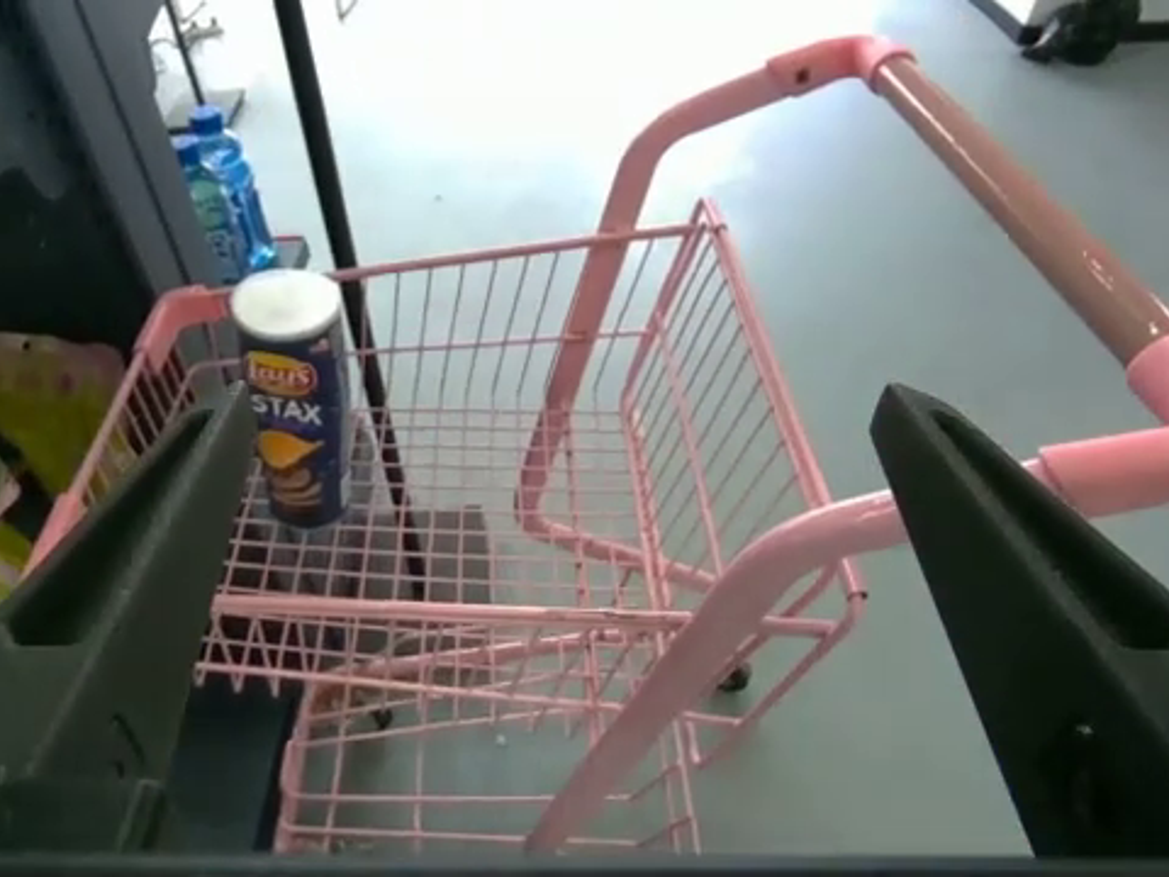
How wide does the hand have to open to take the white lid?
69 mm
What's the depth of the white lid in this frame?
510 mm
